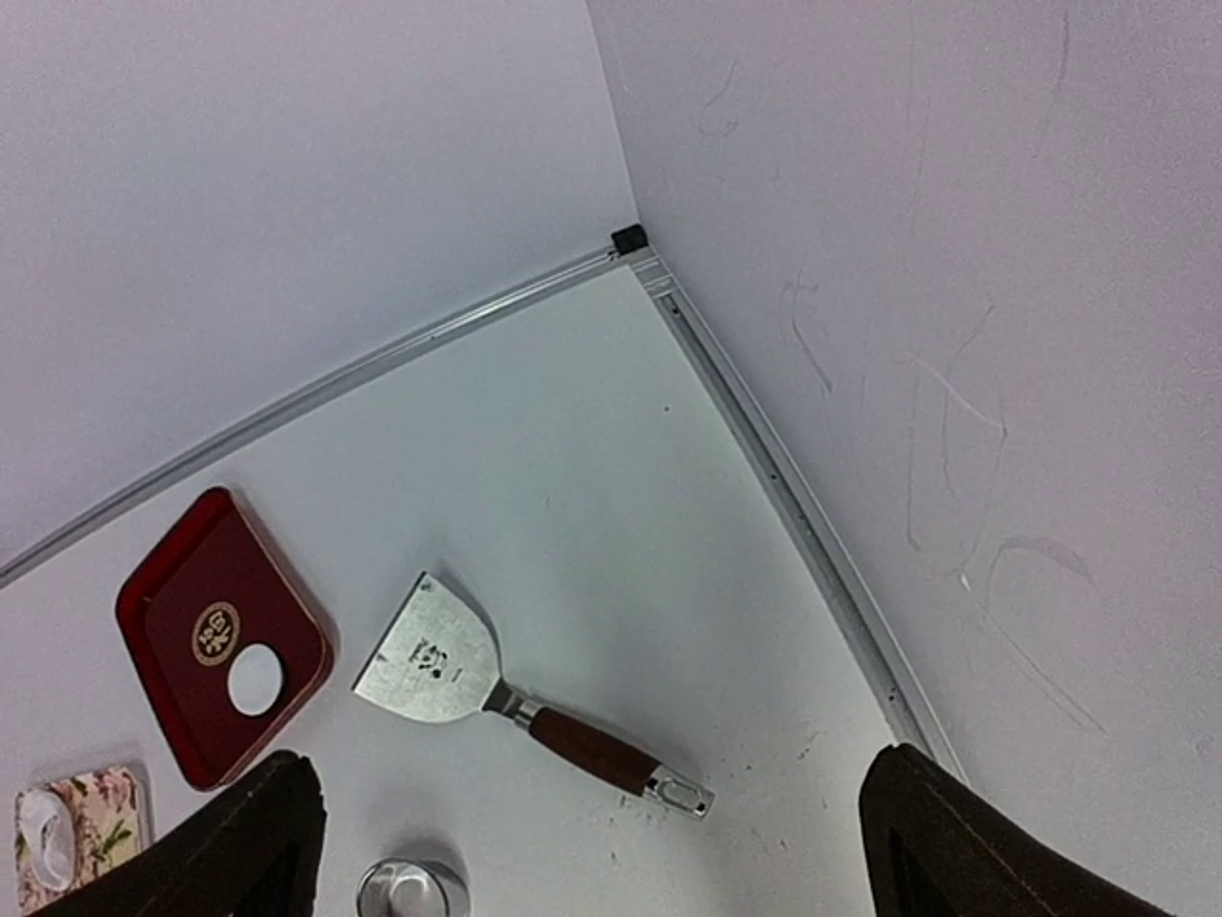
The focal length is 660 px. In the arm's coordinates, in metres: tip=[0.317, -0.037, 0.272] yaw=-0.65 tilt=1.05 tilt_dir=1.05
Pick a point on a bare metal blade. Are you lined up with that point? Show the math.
Bare metal blade: pixel (434, 667)
Going straight down, the gripper lands at: (713, 818)
Gap right in the image ≈ -0.173 m
Gap up in the image ≈ 0.099 m
Image right, in the arm's axes = (cos(yaw), sin(yaw)) = (cos(-0.65), sin(-0.65)) = (0.796, -0.605)
Image up, in the arm's axes = (-sin(yaw), cos(yaw)) = (0.605, 0.796)
Move = gap right × image right + gap up × image up = -0.173 × (0.796, -0.605) + 0.099 × (0.605, 0.796) = (-0.078, 0.183) m
New position = tip + move = (0.317, -0.037) + (-0.078, 0.183) = (0.239, 0.146) m
Length of the move = √((-0.078)² + 0.183²) = 0.199 m
Lined up (within 0.02 m)? 0.199 ≥ 0.02, so no
